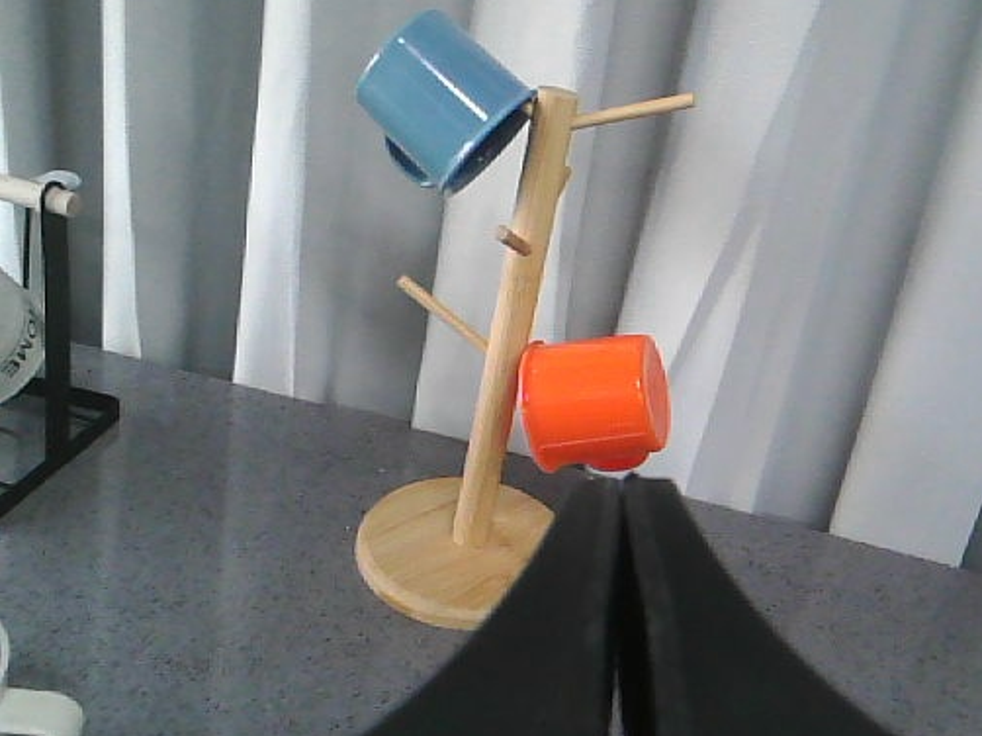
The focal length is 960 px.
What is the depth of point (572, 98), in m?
0.485
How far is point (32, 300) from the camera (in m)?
0.534
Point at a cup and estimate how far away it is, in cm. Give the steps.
Location: (448, 104)
Opposite edges: (378, 53), (496, 153)
Size in the image = √((496 - 378)² + (153 - 53)²) = 155 px
Physical size ≈ 7.5 cm
Distance = focal length · physical size / size in the image = 960 · 7.5 / 155 = 46.5 cm
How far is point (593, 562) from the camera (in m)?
0.090
